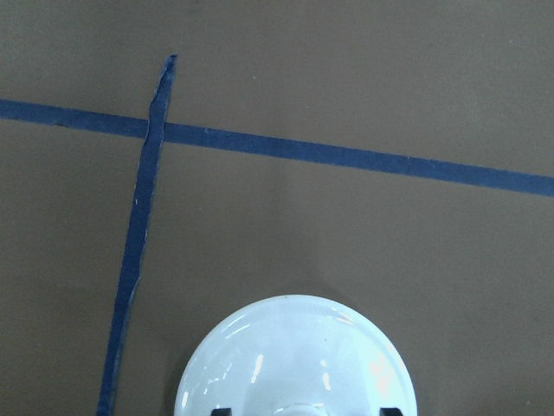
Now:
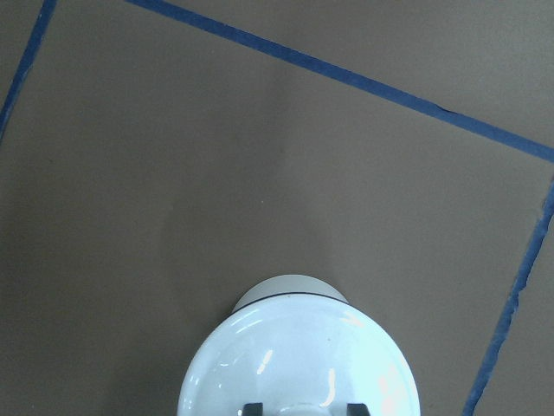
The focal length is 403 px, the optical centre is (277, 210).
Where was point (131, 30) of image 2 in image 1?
[280, 196]
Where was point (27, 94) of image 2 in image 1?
[143, 328]
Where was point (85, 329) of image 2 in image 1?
out of view
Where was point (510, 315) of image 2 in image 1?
out of view
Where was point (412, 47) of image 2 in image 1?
out of view
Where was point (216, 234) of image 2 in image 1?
out of view
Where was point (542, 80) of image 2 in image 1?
out of view
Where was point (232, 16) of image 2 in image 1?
[419, 144]
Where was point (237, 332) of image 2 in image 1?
moved
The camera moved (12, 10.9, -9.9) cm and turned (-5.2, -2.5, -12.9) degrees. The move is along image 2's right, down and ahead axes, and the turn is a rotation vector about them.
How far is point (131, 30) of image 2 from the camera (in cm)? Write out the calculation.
Match in image 1: (280, 196)
Lens distortion: small
Corrected for the turn = (280, 196) rotated by (5.2, 2.5, 12.9) degrees = (305, 162)
Parallax in x = 305 - 131 = 174 px
Pixels from centre = 305 - 277 = 28 px
Depth = (focal length · move right - pixels from centre · move ahead) / parallax = (403 · 12 - 28 · (-9.9)) / 174 = (4836 - (-277.2)) / 174 = 5113.2 / 174 = 29.4 cm
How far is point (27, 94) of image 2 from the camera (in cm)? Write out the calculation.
Match in image 1: (143, 328)
Lens distortion: small
Corrected for the turn = (143, 328) rotated by (5.2, 2.5, 12.9) degrees = (146, 259)
Parallax in y = 259 - 94 = 165 px
Pixels from centre = 259 - 210 = 49 px
Depth = (focal length · move down - pixels from centre · move ahead) / parallax = (403 · 10.9 - 49 · (-9.9)) / 165 = (4392.7 - (-485.1)) / 165 = 4877.8 / 165 = 29.6 cm
